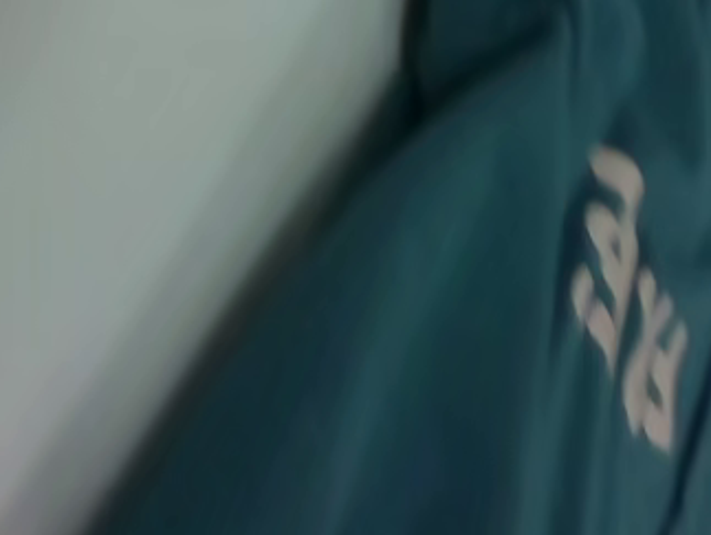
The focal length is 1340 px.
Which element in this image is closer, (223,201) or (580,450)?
(223,201)

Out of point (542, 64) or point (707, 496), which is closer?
point (542, 64)

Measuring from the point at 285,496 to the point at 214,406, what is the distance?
1.8 cm

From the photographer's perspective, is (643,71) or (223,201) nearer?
(223,201)

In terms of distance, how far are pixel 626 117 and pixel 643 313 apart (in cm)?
7.9

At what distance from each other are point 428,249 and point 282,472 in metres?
0.06

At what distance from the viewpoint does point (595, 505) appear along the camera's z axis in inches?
16.68

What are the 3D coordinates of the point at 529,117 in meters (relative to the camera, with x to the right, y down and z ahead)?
(0.036, -0.031, 0.278)

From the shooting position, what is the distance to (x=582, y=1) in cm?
30.5

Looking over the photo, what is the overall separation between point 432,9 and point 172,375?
10.8 centimetres

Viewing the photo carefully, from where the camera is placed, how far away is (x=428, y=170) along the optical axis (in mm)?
259

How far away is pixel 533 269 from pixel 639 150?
0.510 ft

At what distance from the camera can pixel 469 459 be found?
28.6 centimetres

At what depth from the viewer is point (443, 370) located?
271mm

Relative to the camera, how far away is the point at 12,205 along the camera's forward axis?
0.594 ft

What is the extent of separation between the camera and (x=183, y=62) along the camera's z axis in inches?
8.47

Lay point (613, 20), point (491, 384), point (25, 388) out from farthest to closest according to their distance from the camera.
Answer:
point (613, 20)
point (491, 384)
point (25, 388)

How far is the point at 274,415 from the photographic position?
0.730 ft

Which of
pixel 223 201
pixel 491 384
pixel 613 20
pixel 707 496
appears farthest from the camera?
pixel 707 496

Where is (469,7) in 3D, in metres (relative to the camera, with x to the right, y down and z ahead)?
(0.024, -0.055, 0.286)

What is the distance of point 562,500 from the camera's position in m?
0.41

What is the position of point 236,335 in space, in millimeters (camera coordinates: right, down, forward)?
(-21, 12, 236)

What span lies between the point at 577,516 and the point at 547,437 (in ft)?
0.13
